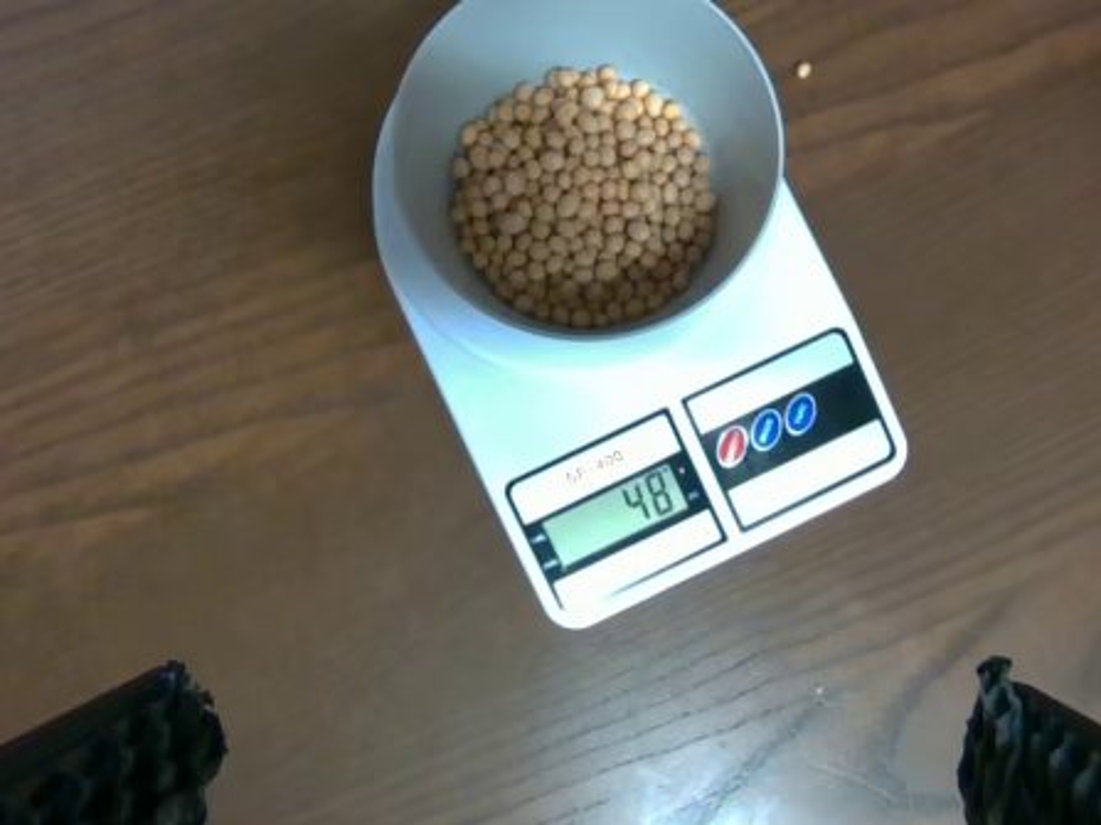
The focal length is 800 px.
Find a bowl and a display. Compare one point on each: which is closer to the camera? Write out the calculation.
Bowl: at (671, 40), depth ≈ 26.3 cm
Display: at (626, 508), depth ≈ 29.9 cm
Depths: 26.3 < 29.9
Closer to the camera: bowl
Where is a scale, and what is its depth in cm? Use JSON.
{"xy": [671, 439], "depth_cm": 29.8}
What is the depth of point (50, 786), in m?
0.071
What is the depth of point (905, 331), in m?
0.324
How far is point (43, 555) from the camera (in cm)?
31.1
